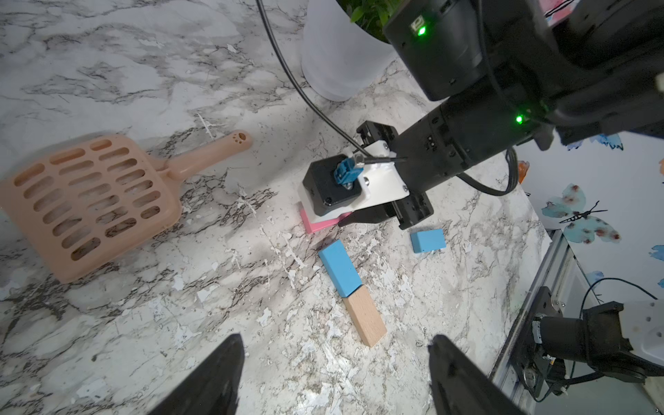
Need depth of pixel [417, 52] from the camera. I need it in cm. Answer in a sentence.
Pixel [417, 52] lies at roughly 12.9 cm from the camera.
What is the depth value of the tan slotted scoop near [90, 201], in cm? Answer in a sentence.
The z-distance from the camera to the tan slotted scoop near [90, 201] is 18.2 cm.
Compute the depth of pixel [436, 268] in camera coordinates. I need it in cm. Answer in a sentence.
The estimated depth of pixel [436, 268] from the camera is 36.3 cm.
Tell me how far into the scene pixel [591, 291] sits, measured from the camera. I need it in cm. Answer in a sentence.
The depth of pixel [591, 291] is 60.1 cm.
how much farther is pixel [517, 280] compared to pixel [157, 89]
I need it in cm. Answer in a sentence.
Taking pixel [157, 89] as the reference, pixel [517, 280] is farther away by 20.9 cm.
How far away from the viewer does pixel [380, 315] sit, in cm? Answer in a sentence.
The range from the camera to pixel [380, 315] is 27.9 cm.
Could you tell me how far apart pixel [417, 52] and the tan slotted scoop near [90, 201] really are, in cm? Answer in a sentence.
The Euclidean distance from pixel [417, 52] to the tan slotted scoop near [90, 201] measures 25.4 cm.
